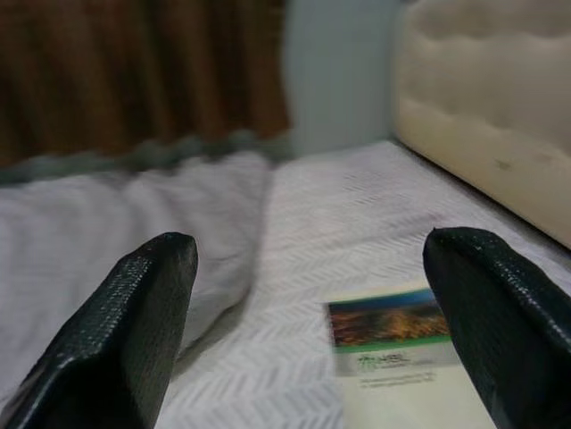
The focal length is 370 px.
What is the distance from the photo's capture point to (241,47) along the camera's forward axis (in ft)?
2.936

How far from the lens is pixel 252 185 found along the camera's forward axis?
89.5cm

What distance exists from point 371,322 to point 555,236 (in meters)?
0.304

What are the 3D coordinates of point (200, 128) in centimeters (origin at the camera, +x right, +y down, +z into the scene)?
(-23.8, -23.6, 98.0)

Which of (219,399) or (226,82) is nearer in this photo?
(219,399)

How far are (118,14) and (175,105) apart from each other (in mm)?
242

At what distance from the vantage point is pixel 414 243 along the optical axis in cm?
62.7

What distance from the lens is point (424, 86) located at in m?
0.858

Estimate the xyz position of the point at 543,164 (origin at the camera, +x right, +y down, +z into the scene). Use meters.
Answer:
(0.380, -0.077, 0.533)

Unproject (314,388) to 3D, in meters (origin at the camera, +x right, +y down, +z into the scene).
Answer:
(0.030, 0.196, 0.410)

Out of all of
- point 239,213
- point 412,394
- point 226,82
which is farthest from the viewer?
point 226,82

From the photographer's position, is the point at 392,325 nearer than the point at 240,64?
Yes

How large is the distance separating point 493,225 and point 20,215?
104.2cm

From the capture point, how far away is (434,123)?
838mm

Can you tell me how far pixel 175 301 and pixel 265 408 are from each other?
360 millimetres

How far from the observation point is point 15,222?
84.9 centimetres

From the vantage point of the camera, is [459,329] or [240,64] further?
[240,64]

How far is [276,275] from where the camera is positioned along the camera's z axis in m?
0.605

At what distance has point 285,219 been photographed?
2.551 feet

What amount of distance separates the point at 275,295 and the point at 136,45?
2.387ft

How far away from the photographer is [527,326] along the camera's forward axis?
0.062m

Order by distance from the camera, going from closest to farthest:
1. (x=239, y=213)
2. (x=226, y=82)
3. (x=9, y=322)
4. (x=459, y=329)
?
(x=459, y=329), (x=9, y=322), (x=239, y=213), (x=226, y=82)

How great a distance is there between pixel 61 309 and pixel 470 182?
777mm
